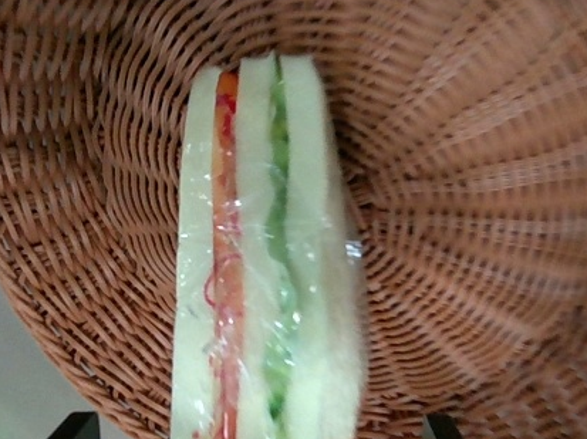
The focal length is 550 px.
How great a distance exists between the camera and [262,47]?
0.698ft

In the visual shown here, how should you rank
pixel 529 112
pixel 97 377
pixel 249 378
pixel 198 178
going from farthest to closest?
pixel 97 377
pixel 529 112
pixel 198 178
pixel 249 378

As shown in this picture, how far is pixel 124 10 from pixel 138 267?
11.6 cm

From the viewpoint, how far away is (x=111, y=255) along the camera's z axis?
26.6 centimetres

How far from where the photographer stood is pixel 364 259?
237 millimetres

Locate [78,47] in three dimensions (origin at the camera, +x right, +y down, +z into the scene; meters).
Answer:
(-0.085, -0.068, 0.222)

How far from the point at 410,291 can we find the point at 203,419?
0.117 metres

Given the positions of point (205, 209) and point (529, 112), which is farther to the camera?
point (529, 112)

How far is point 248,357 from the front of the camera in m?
0.151

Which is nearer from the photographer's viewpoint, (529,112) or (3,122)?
(529,112)

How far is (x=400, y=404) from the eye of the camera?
257 millimetres

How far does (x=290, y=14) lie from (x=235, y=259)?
0.099 metres

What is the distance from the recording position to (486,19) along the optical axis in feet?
0.608

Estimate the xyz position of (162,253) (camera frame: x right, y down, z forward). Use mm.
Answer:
(-61, 16, 261)

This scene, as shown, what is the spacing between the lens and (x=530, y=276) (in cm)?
21.6

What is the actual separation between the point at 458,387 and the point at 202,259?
146mm

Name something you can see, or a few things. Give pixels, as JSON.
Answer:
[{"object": "clear-wrapped triangular wedge sandwich", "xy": [260, 317]}]

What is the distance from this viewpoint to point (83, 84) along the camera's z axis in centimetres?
23.5
